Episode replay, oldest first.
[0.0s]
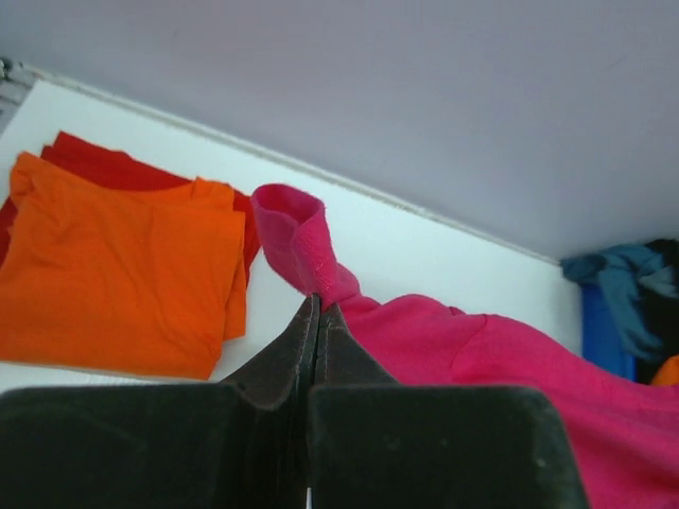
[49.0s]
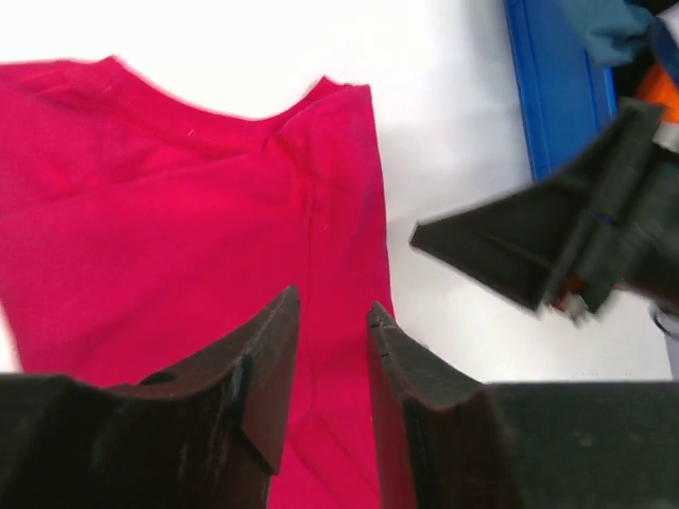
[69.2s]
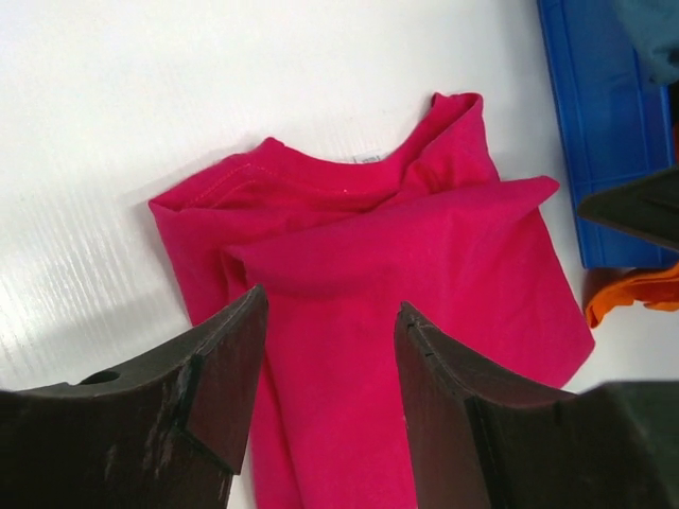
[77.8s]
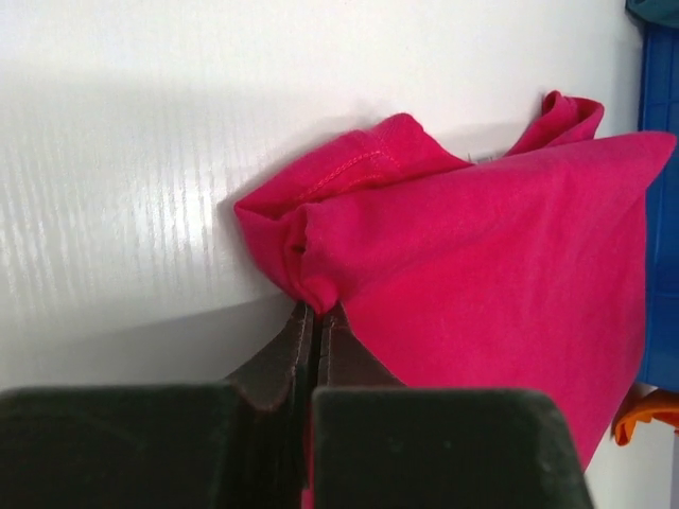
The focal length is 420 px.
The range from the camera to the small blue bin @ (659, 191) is 35cm.
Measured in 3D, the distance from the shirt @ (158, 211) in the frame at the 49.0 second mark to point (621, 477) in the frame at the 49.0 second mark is 24cm.
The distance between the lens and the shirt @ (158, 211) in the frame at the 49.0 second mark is 23cm.
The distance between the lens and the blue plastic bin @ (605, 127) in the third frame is 36cm.
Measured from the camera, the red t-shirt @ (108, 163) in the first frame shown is 48cm away.
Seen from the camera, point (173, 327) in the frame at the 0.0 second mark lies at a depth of 42cm.
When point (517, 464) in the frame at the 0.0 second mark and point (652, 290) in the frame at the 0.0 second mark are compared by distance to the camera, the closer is point (517, 464) in the frame at the 0.0 second mark.
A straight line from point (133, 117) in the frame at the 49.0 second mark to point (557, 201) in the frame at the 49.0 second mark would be 22cm long.
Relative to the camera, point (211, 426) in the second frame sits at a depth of 7cm.
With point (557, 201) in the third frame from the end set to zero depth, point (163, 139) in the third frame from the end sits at 4cm.
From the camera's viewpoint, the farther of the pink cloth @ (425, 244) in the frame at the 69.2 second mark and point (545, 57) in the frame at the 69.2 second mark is point (545, 57) in the frame at the 69.2 second mark.
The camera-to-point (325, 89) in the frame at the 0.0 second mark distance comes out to 50cm.
